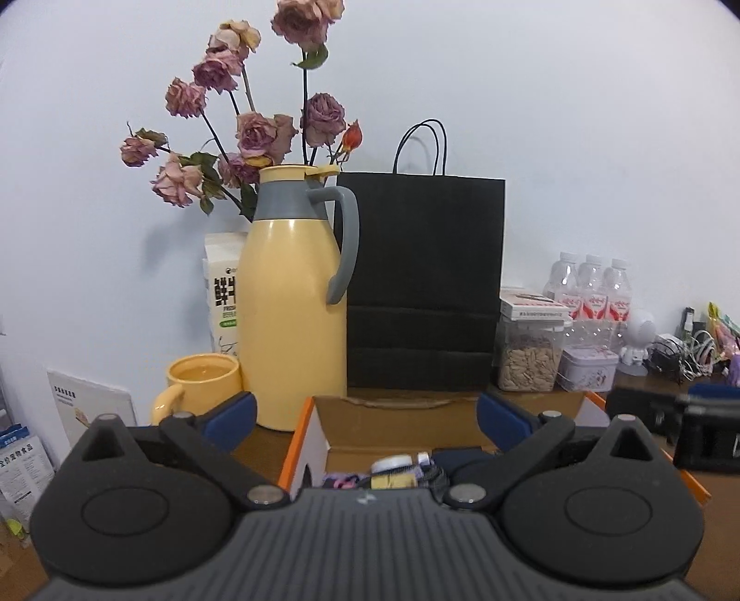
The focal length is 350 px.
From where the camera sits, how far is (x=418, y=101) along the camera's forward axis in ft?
1.779

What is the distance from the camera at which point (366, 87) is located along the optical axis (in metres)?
0.541

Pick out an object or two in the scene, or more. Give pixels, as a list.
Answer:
- open cardboard box [319, 444]

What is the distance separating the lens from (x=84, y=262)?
2.165ft

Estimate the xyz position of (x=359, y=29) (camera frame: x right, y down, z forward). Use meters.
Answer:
(-0.015, -0.544, 0.510)

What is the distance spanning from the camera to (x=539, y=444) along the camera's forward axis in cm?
7.5

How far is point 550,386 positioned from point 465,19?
0.714 m

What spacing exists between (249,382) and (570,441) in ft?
1.259

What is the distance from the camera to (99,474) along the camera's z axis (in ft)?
0.168

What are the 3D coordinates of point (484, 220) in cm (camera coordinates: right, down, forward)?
(17.1, -12.8, 47.1)

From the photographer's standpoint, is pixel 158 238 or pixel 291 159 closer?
pixel 291 159

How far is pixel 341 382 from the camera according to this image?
1.411 ft

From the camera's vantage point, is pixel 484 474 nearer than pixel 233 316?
Yes

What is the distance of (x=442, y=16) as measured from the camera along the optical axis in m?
0.489

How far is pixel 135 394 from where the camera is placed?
2.377 ft

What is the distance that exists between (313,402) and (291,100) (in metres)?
0.538

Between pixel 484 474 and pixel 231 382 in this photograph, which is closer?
pixel 484 474

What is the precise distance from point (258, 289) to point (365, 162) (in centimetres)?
33.4
